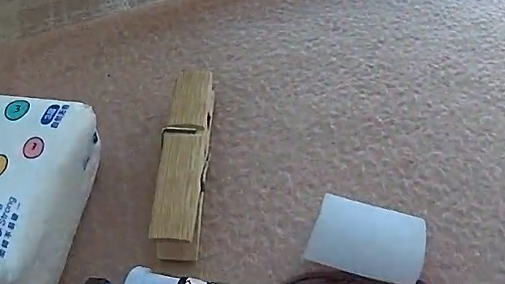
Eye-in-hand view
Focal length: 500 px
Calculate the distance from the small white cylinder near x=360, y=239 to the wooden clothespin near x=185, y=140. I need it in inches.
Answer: 2.2
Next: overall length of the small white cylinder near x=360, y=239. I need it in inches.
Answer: 1.1
